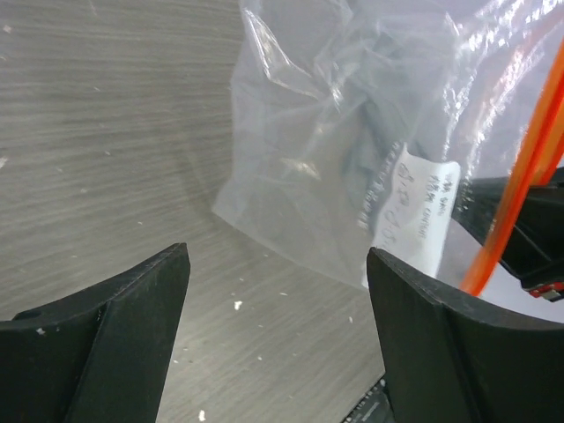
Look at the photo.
* **lateral correction for the white label (centimeters; use signs: + is right):** +8.8
* **the white label ahead of fingertips along the gripper's axis (centimeters):** 5.8
